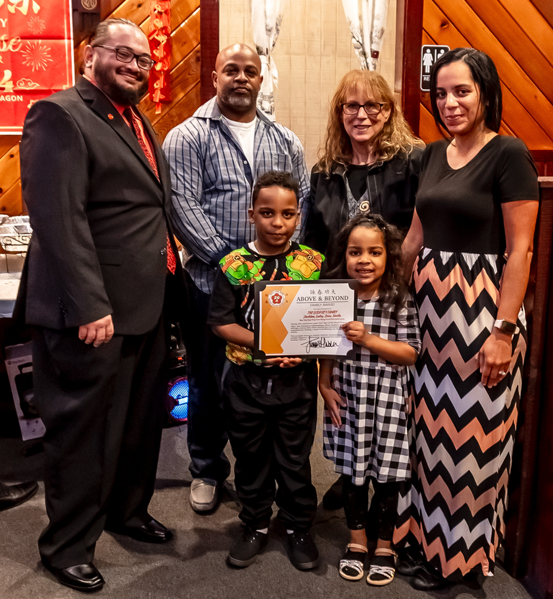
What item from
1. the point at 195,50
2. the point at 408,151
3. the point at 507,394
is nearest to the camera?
the point at 507,394

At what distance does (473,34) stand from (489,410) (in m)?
3.43

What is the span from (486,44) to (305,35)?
4.32 feet

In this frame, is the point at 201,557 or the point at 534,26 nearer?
the point at 201,557

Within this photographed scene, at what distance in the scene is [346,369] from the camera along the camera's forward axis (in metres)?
1.79

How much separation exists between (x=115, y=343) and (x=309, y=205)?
0.86 m

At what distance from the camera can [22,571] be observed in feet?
6.11

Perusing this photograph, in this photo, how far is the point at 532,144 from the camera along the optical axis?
4387 millimetres

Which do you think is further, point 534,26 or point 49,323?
point 534,26

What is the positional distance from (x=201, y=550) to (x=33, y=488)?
87 centimetres

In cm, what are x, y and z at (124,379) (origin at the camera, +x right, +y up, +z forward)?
(-48, -25, 183)

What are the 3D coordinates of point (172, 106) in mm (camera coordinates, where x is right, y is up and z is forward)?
(-694, 1279, 3885)

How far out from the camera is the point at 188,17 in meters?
3.79

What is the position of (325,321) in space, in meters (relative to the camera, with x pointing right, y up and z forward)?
(0.14, -0.07, 1.70)

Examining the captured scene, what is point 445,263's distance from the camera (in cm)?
165

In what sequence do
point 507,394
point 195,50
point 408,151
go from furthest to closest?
point 195,50, point 408,151, point 507,394

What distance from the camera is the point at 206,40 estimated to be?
3.84m

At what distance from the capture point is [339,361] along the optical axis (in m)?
1.81

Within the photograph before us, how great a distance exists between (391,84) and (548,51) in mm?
1186

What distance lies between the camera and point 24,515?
223 cm

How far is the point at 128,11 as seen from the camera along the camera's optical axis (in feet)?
12.3

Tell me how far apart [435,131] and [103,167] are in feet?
10.3

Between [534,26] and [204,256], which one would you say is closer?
[204,256]
